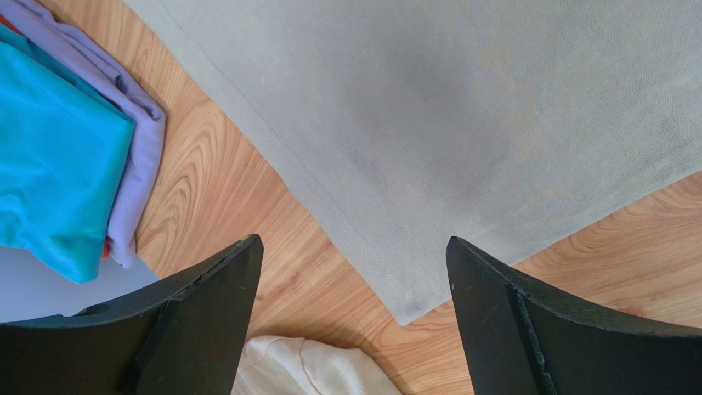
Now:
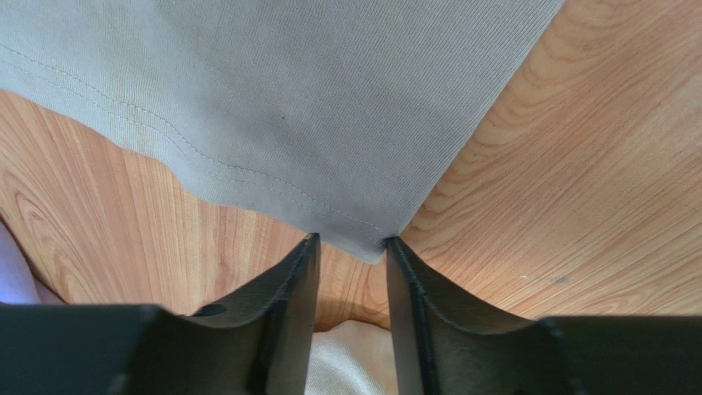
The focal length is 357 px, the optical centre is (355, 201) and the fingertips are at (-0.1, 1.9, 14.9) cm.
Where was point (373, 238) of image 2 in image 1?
[404, 302]
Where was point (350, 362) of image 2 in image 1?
[353, 374]
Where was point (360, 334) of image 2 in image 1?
[363, 359]
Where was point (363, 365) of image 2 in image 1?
[361, 378]
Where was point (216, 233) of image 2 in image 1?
[305, 259]
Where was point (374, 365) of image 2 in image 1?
[366, 382]
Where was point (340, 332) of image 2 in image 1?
[352, 353]
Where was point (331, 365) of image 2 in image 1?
[340, 372]
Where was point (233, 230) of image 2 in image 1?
[319, 262]
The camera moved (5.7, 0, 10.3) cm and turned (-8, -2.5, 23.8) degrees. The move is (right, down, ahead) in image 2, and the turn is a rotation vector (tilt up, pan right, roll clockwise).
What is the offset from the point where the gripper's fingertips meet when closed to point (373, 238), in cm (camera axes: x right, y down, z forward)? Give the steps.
In image 1: (404, 302)
Lens distortion: small
Corrected for the turn = (404, 302) rotated by (8, 2.5, -23.8) degrees = (444, 221)
Disparity in x = 444 - 373 = 71 px
Pixels from centre = 444 - 355 = 89 px
Depth = (focal length * move right - pixels from centre * move ahead) / disparity = (357 * 5.7 - 89 * 10.3) / 71 = (2034.9 - 916.7) / 71 = 1118.2 / 71 = 15.7 cm
Right of the camera = (x - centre x) * depth / focal length = (373 - 355) * 15.7 / 357 = 0.8 cm
Down from the camera = (y - centre y) * depth / focal length = (238 - 201) * 15.7 / 357 = 1.6 cm
Offset = (right, down, depth) - fingertips = (0.8, 1.6, 15.7) - (-0.1, 1.9, 14.9) = (0.9, -0.3, 0.8) cm
Is that point where the fingertips would close? maybe
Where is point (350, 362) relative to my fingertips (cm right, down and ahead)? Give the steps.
In image 1: (353, 374)
Lens distortion: small
Corrected for the turn = (353, 374) rotated by (8, 2.5, -23.8) degrees = (425, 302)
Disparity in x = 425 - 350 = 75 px
Pixels from centre = 425 - 355 = 70 px
Depth = (focal length * move right - pixels from centre * move ahead) / disparity = (357 * 5.7 - 70 * 10.3) / 75 = (2034.9 - 721) / 75 = 1313.9 / 75 = 17.5 cm
Right of the camera = (x - centre x) * depth / focal length = (350 - 355) * 17.5 / 357 = -0.2 cm
Down from the camera = (y - centre y) * depth / focal length = (362 - 201) * 17.5 / 357 = 7.9 cm
Offset = (right, down, depth) - fingertips = (-0.2, 7.9, 17.5) - (-0.1, 1.9, 14.9) = (-0.1, 6.0, 2.6) cm
Is that point where the fingertips would close? no
